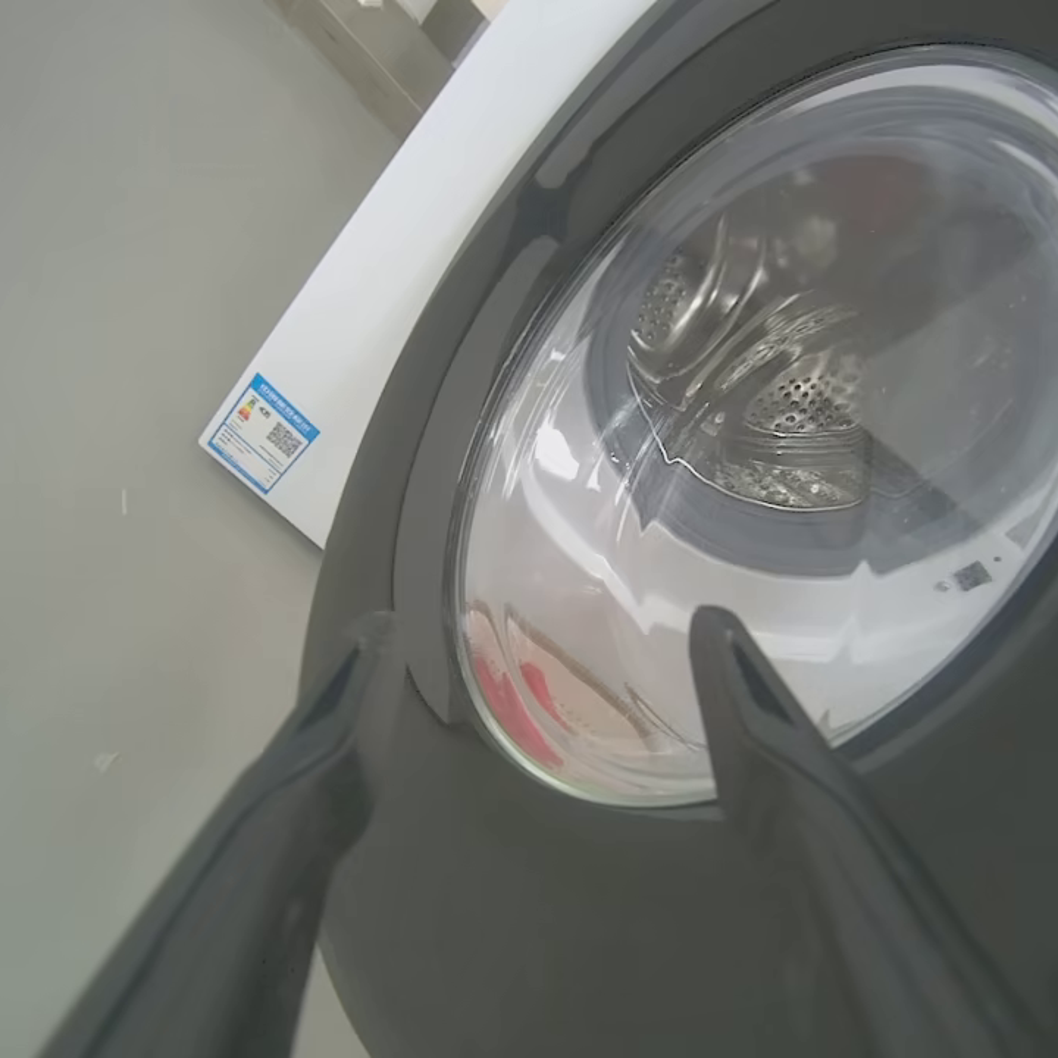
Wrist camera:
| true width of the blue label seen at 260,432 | 7.6 centimeters |
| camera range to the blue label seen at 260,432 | 66.4 centimeters |
